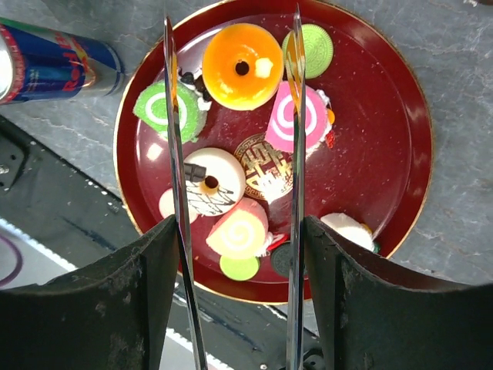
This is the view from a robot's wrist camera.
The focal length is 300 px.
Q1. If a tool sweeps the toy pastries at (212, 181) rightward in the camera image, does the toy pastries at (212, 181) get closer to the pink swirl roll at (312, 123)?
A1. yes

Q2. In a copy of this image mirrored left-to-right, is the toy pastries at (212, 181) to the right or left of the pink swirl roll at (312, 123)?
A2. right

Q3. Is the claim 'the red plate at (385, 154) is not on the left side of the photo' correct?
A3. yes

